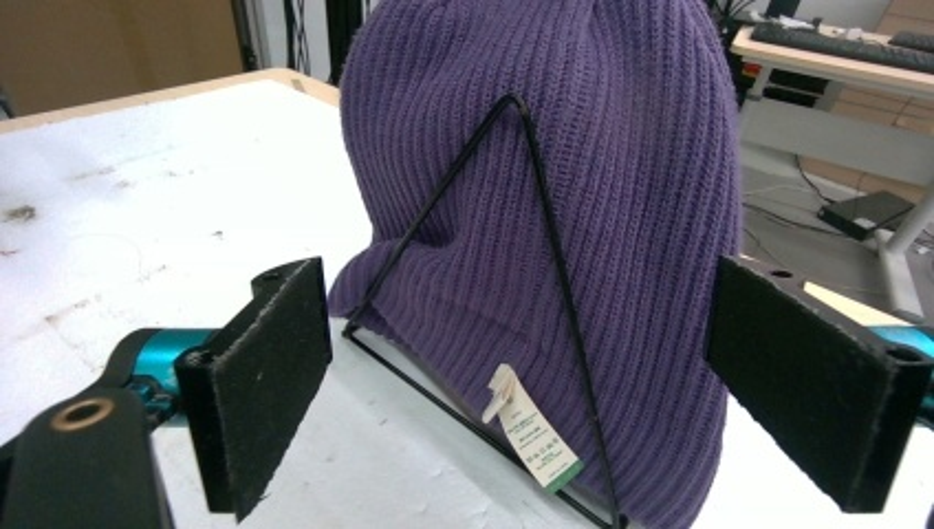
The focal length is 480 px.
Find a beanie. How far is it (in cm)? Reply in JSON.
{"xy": [611, 65], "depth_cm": 16.7}
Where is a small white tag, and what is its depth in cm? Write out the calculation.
Position in the image: (554, 463)
Edges: (490, 383), (564, 484)
Size in the image = √((564 - 490)² + (484 - 383)²) = 125 px
Real size ≈ 5.4 cm
Distance from the camera = focal length · real size / size in the image = 480 · 5.4 / 125 = 20.7 cm
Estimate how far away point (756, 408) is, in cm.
8.6
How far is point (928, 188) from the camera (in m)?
1.44
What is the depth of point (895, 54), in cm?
113.9
